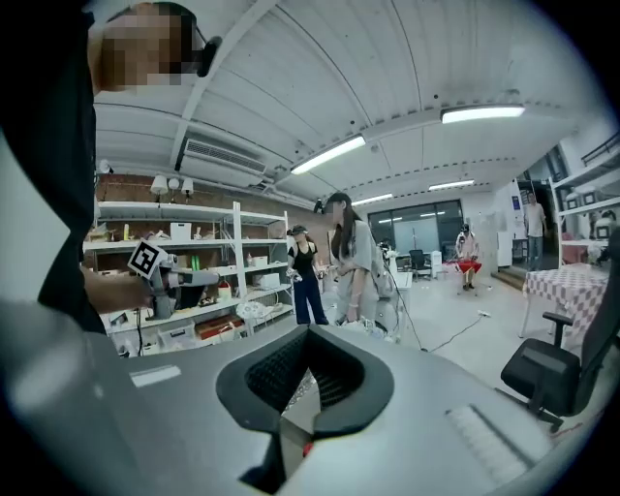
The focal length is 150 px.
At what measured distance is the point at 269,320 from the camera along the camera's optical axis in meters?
2.455

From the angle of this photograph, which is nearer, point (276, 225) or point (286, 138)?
point (286, 138)

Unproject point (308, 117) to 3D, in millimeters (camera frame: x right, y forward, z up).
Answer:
(-21, 1500, 1695)

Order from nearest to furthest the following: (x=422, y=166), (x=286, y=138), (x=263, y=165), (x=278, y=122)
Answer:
(x=278, y=122), (x=286, y=138), (x=263, y=165), (x=422, y=166)

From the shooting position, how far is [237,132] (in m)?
1.549

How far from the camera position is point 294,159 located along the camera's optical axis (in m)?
2.407

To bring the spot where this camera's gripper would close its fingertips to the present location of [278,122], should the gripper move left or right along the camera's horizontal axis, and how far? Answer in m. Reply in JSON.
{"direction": "left", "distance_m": 0.404}

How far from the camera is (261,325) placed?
2.276 metres

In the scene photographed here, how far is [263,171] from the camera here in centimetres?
222.3

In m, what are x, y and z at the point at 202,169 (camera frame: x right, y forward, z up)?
(-1.636, 1.776, 1.239)

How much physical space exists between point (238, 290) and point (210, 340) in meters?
0.821

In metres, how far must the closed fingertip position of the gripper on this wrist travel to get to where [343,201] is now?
0.956

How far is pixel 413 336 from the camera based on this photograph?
147.0cm

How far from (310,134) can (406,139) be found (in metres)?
1.573

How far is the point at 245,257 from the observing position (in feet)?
8.709

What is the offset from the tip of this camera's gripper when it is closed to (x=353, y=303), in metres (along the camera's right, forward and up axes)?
(0.266, 0.734, -0.272)

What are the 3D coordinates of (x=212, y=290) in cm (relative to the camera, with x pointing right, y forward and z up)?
(-159.4, 209.8, -65.4)

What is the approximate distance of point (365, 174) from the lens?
312.2cm

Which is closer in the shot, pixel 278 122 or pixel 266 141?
pixel 278 122

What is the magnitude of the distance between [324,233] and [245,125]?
3.783 m

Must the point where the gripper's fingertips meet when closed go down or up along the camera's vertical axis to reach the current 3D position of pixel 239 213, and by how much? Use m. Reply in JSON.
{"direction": "up", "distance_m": 0.598}

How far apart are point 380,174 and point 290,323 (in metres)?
3.748

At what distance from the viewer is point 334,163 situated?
2.619 meters

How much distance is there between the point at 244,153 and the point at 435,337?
378.8cm

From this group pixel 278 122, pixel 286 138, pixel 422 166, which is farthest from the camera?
pixel 422 166

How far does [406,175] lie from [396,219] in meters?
1.749

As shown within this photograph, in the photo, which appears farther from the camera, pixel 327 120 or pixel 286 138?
pixel 286 138
